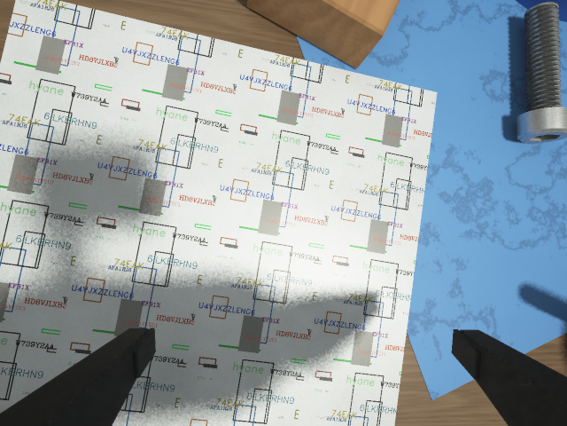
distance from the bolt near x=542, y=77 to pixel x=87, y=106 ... 227 mm
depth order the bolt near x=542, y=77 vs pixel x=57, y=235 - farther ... The bolt near x=542, y=77
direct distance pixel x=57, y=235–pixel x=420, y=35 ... 208 mm
